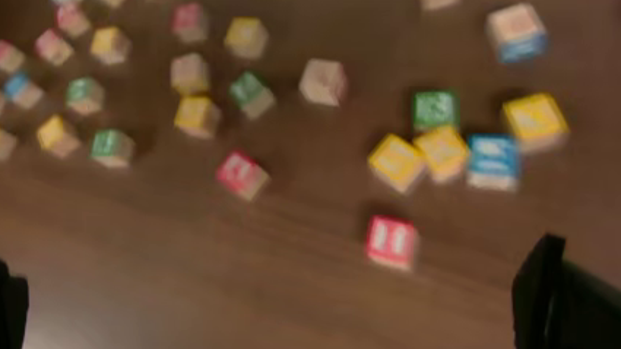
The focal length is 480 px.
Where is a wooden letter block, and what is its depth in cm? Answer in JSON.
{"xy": [534, 116], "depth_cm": 35.4}
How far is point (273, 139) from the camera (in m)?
0.468
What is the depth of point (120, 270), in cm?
46.8
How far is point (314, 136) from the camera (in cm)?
45.2
